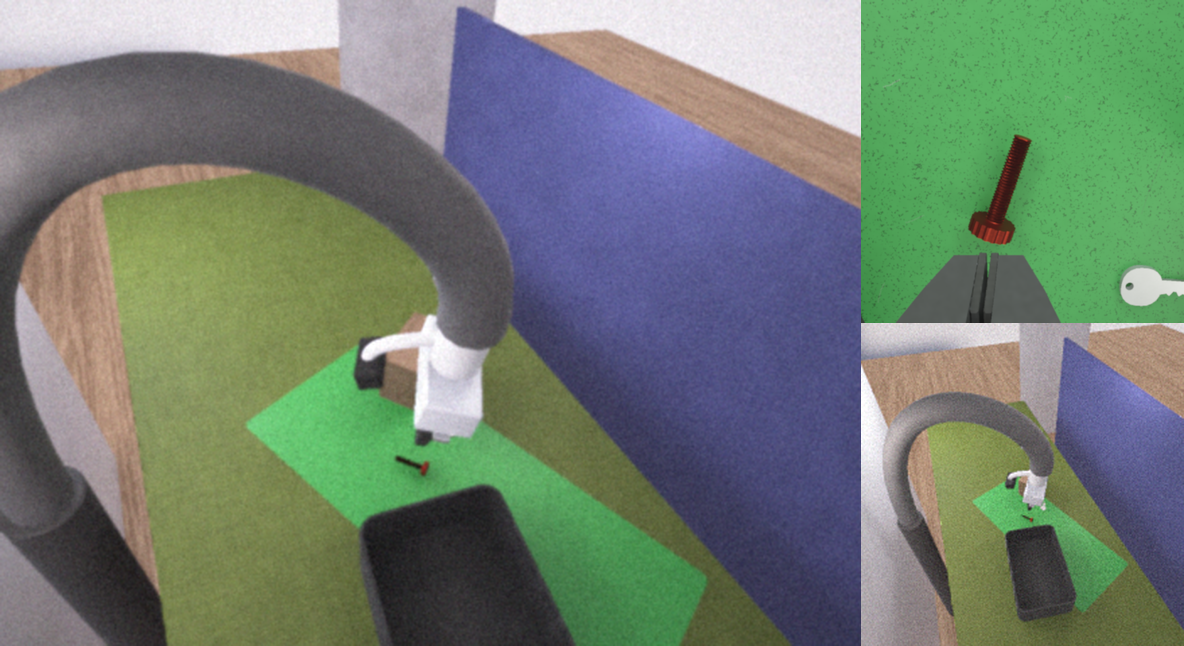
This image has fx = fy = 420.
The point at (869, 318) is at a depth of 20 centimetres.
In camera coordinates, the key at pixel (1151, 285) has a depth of 19 centimetres.
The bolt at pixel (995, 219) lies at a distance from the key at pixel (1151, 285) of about 8 centimetres.
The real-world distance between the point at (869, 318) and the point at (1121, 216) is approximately 12 centimetres.
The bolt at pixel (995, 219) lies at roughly 17 centimetres from the camera.
